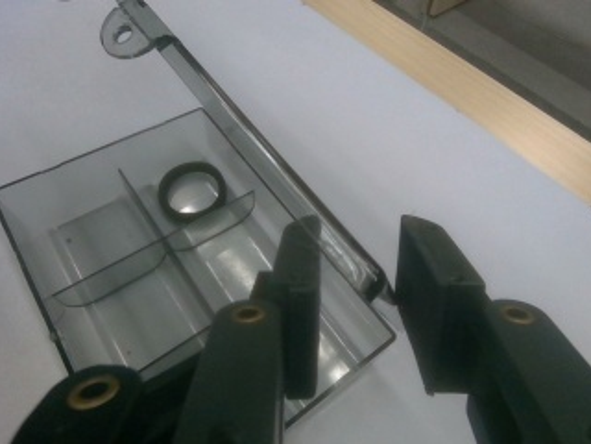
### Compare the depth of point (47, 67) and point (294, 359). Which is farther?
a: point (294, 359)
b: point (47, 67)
b

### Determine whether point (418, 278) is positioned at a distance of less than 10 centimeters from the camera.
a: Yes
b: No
a

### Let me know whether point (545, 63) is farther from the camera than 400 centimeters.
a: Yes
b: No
b

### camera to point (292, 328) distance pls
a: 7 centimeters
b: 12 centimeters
a

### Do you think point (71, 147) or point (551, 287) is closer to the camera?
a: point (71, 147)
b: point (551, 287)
b

